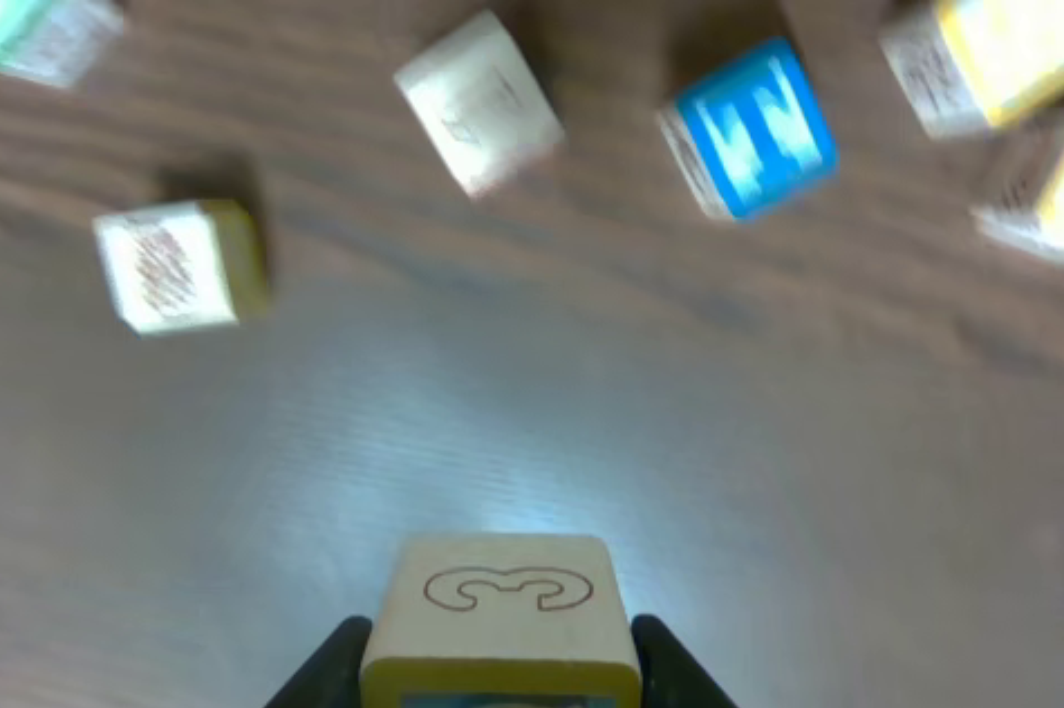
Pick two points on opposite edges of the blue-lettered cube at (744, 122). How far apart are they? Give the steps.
True span ~ 3.5 cm
Opposite edges: (720, 73), (783, 199)
Span in pixels = sqrt((783 - 720)**2 + (199 - 73)**2) = 141 px
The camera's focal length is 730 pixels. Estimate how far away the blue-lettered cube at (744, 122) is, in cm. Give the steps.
Distance = focal length * true span / span in pixels = 730 * 3.5 / 141 = 18.1 cm
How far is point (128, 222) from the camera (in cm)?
19.6
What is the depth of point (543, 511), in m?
0.246
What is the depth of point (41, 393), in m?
0.244
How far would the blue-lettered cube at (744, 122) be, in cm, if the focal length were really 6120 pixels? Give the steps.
Distance = focal length * true span / span in pixels = 6120 * 3.5 / 141 = 151.9 cm
